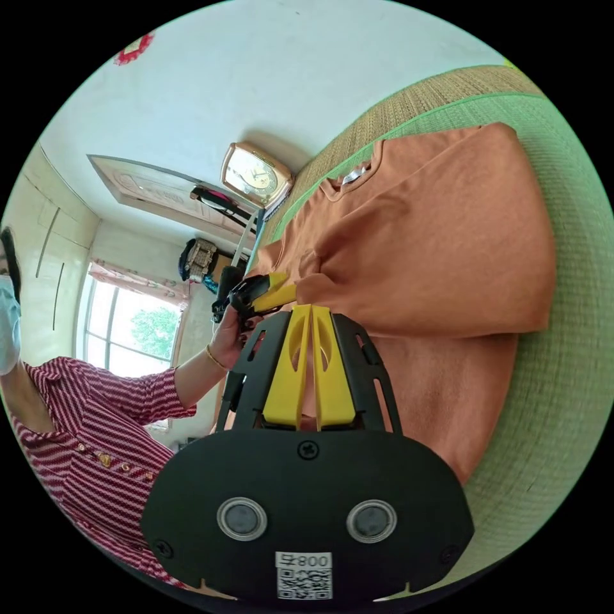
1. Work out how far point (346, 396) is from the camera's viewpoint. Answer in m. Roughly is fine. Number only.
0.07
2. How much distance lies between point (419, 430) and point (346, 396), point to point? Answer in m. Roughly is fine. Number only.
0.10
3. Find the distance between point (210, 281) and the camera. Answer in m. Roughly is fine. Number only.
2.17
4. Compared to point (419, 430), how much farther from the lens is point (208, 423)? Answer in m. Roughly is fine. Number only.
2.55
